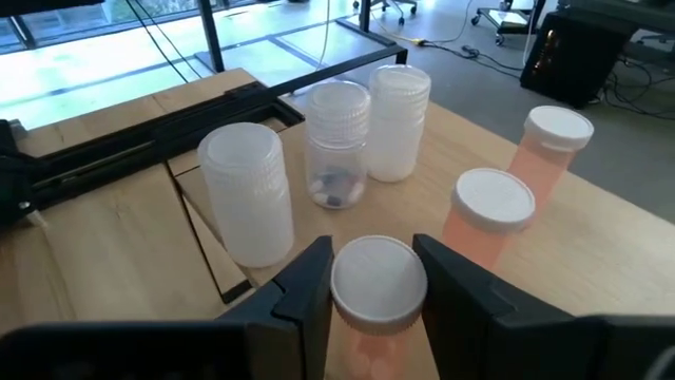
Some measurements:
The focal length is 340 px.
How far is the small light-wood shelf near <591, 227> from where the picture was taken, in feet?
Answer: 0.6 ft
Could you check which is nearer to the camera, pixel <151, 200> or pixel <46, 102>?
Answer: pixel <151, 200>
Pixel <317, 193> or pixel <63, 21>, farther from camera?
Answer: pixel <63, 21>
